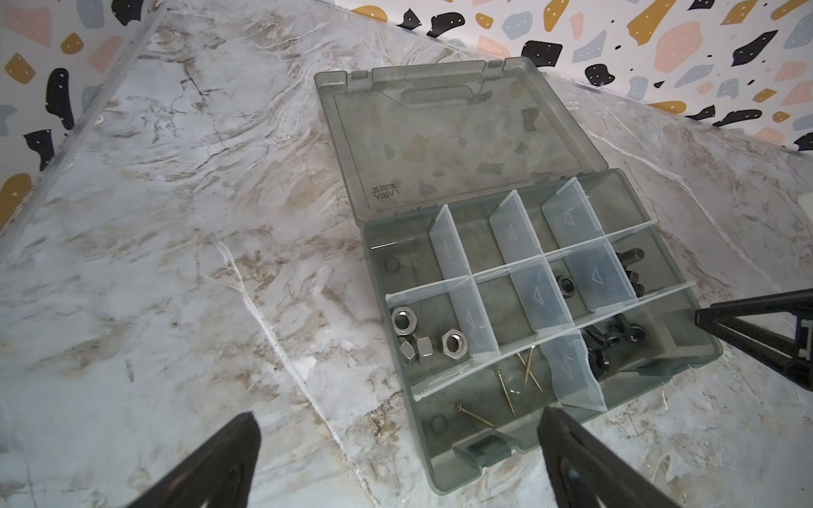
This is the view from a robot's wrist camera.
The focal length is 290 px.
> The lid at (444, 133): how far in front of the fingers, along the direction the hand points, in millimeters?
Depth-wise, along the approach, the lid at (444, 133) lies in front of the fingers by 320 millimeters.
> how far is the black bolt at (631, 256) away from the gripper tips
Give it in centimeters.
The Euclidean distance from the gripper fingertips to the black bolt at (631, 256) is 33 centimeters.
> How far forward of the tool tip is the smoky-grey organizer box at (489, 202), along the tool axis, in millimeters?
The along-axis distance from the fingertips to the smoky-grey organizer box at (489, 202) works out to 217 millimeters.
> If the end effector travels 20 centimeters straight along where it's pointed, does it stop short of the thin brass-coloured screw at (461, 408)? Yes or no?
No.
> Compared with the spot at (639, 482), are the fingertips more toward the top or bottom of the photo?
The fingertips are closer to the top edge than the spot at (639, 482).
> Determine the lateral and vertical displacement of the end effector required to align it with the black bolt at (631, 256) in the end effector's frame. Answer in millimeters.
To line the gripper up with the black bolt at (631, 256) in its own frame, it should move 249 millimeters right and 39 millimeters down.
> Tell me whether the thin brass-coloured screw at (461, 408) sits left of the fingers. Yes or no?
No.
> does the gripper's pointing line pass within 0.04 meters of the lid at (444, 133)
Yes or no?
No.
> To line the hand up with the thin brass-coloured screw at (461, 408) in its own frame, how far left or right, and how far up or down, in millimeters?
The alignment correction needed for the thin brass-coloured screw at (461, 408) in the gripper's frame is 56 millimeters right and 132 millimeters down.
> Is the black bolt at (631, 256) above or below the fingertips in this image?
In the image, the black bolt at (631, 256) is above the fingertips.
